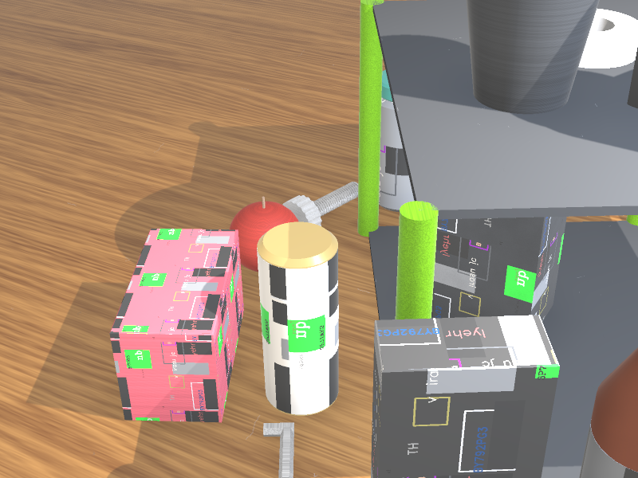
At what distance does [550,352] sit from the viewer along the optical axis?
42.0 cm

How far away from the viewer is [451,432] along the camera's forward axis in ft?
1.42

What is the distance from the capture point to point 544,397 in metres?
0.42

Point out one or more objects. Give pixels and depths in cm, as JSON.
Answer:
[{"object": "bolt", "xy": [322, 205], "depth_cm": 84.4}, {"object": "can", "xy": [299, 316], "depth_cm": 58.9}]

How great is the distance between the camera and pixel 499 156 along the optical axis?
49.9cm

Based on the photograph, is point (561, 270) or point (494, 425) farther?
point (561, 270)

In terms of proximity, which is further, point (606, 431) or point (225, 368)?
point (225, 368)

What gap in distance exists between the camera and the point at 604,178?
1.563 ft

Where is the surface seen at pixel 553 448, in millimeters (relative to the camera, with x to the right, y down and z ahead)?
(157, 140, 605)

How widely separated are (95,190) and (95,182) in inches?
0.61

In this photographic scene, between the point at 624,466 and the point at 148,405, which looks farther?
the point at 148,405

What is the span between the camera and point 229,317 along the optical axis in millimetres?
665

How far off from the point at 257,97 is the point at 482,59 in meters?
0.60

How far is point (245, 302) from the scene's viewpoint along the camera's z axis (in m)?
0.76

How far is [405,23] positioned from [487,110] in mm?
163

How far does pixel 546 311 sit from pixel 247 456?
0.890 feet

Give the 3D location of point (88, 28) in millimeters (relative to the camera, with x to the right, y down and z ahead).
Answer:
(-341, -312, 1337)

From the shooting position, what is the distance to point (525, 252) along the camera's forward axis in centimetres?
65.2
